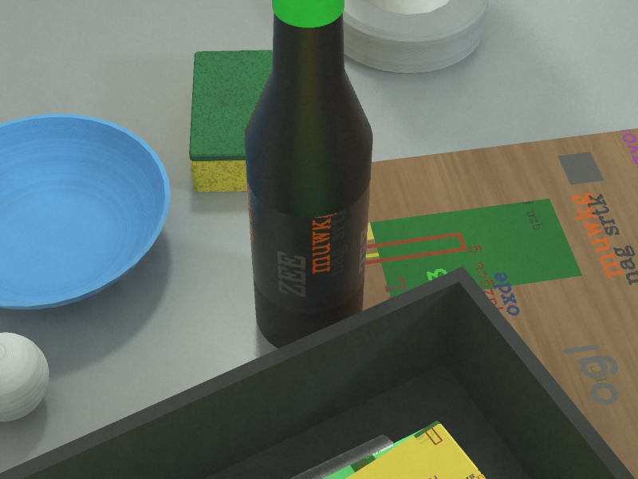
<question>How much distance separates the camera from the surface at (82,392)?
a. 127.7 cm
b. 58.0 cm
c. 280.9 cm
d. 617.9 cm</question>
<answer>b</answer>
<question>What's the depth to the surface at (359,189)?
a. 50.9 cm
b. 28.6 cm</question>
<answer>a</answer>
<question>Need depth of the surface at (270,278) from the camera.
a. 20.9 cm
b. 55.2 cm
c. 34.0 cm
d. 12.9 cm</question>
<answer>b</answer>
